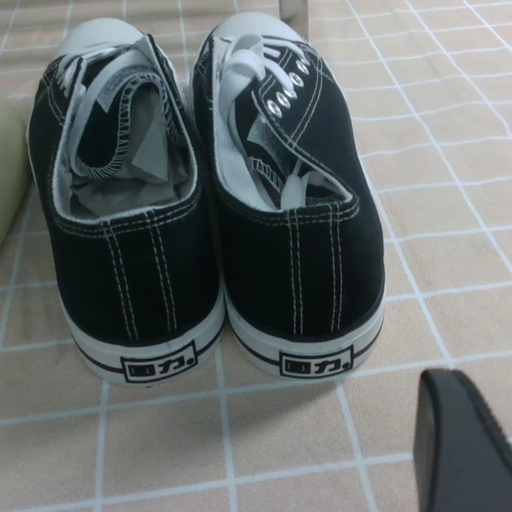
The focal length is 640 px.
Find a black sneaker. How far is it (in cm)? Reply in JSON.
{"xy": [112, 157], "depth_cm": 28.8}
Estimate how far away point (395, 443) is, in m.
0.24
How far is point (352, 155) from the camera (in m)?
0.31
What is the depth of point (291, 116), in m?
0.31
